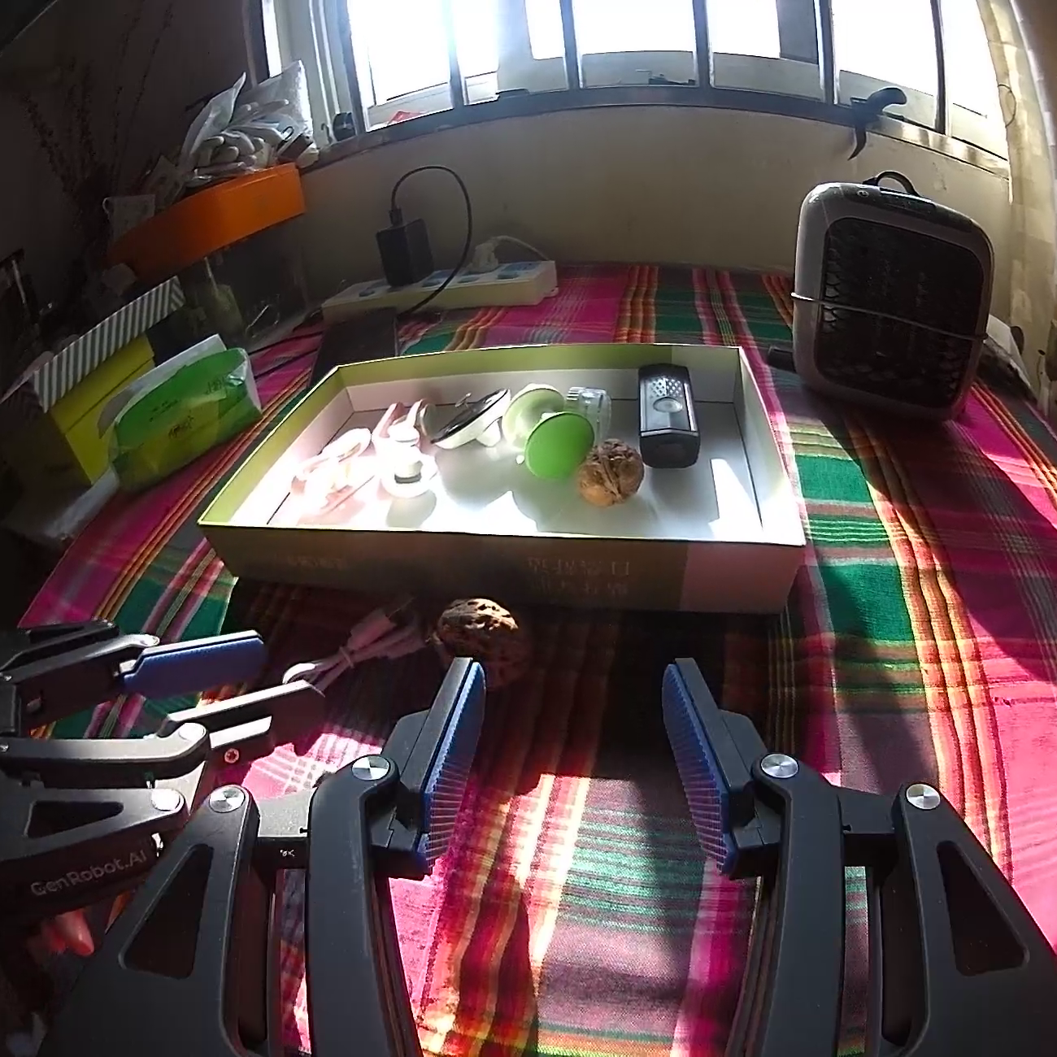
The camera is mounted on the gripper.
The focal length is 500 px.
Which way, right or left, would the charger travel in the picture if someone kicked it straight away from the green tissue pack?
Right

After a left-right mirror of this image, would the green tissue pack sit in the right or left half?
Right

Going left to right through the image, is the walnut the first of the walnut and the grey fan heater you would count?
Yes

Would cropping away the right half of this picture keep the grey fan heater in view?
No

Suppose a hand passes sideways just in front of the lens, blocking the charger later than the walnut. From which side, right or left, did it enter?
Right

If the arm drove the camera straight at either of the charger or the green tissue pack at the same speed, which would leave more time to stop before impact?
The charger

